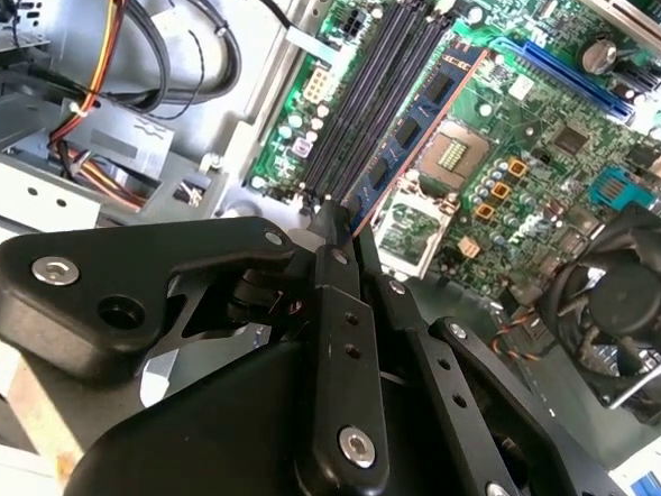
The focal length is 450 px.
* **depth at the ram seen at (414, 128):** 0.13 meters.
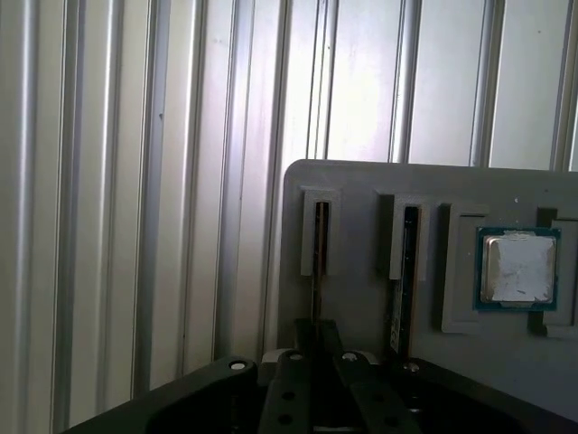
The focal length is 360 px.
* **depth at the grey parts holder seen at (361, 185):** 0.16 meters.
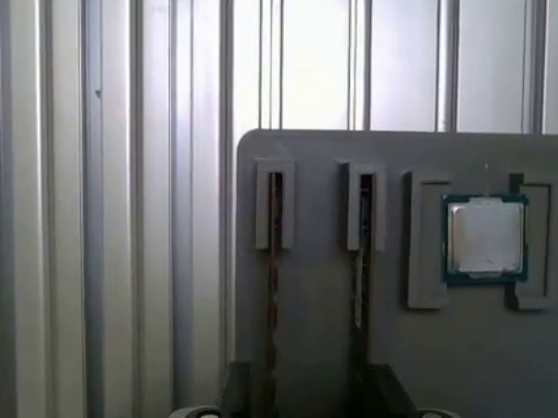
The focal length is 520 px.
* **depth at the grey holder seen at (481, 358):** 0.22 meters.
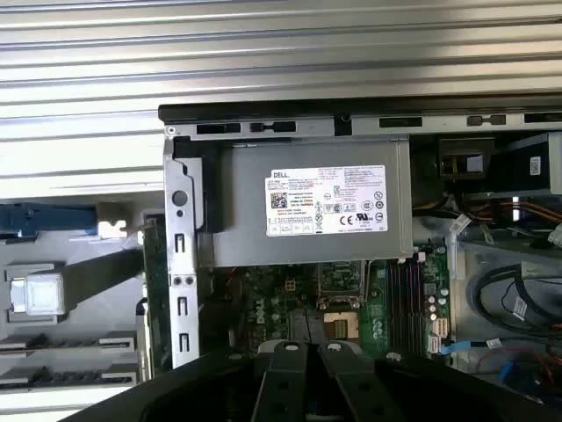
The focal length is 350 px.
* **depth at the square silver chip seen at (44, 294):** 0.23 meters.
